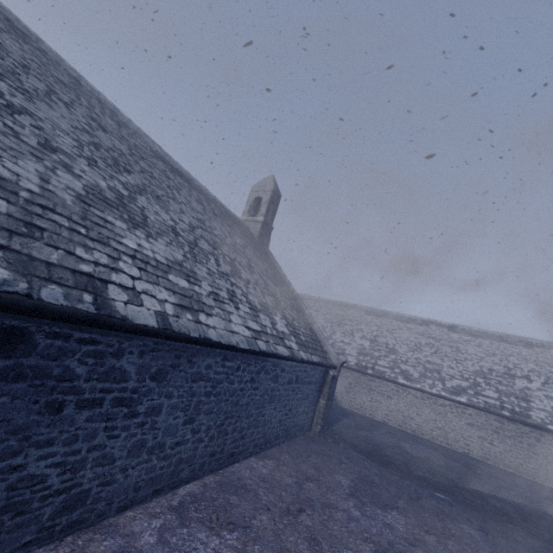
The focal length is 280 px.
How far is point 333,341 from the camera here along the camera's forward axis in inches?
939

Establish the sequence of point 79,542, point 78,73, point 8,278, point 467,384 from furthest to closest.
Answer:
point 467,384 → point 78,73 → point 79,542 → point 8,278

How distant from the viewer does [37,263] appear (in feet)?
10.5

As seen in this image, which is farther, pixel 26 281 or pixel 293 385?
pixel 293 385

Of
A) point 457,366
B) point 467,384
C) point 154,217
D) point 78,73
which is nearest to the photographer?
point 154,217

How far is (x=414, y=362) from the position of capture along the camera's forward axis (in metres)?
20.9

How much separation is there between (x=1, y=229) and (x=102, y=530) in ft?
14.0

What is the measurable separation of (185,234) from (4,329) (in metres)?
4.94

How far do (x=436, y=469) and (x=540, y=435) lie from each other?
8.96 meters

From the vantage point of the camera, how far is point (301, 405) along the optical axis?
34.6ft

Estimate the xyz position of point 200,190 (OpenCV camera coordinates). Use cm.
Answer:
(-339, -382, 1227)

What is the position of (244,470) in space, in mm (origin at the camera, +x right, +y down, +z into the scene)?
(-798, 4779, 6812)

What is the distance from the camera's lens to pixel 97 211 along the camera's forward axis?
4.78m

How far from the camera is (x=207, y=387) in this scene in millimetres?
5695

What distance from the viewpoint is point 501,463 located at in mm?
15898

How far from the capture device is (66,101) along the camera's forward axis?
259 inches

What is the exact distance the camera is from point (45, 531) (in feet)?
11.3

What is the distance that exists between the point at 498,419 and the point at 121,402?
21.1m

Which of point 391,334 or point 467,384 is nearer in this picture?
point 467,384

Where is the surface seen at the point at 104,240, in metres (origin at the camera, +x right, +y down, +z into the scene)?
(-2.78, -0.58, 4.45)

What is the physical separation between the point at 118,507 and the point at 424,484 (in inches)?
391

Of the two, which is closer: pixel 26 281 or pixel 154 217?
pixel 26 281

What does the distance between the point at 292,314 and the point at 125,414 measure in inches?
337
